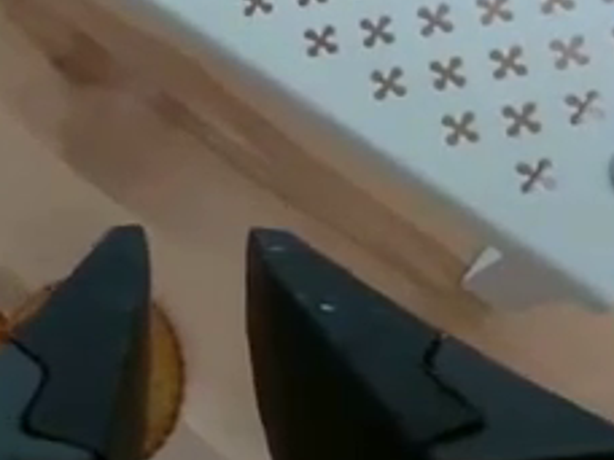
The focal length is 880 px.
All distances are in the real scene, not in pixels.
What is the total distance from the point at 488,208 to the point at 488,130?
1.5cm

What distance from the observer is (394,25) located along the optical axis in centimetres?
18.0

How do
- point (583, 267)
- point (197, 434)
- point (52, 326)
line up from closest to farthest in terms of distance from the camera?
point (52, 326) → point (583, 267) → point (197, 434)

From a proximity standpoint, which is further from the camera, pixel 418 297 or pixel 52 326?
pixel 418 297

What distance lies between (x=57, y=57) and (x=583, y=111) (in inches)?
8.64

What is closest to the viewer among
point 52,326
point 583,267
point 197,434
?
point 52,326

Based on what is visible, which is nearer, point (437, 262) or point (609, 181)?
point (609, 181)

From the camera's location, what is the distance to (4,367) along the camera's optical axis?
0.226ft

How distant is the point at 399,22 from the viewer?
180 mm

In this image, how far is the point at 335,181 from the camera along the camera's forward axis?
12.51 inches

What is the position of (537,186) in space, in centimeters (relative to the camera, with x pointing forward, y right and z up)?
(17.4, 4.1, 0.9)

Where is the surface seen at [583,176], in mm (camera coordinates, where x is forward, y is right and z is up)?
(174, 49, 11)

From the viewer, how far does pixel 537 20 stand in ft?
0.585

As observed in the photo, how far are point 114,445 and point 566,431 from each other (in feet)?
0.105

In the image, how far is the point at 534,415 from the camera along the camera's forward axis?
0.070 metres

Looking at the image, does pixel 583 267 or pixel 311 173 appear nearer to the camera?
pixel 583 267

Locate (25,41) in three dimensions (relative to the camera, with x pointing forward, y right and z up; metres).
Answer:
(0.333, -0.112, 0.075)

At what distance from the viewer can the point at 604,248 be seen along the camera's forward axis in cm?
17.2

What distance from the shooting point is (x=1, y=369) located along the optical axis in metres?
0.069

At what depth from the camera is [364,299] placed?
0.293 ft

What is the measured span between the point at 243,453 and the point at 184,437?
0.068 ft

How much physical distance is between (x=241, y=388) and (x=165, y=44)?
0.426 ft

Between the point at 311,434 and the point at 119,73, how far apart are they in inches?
10.34
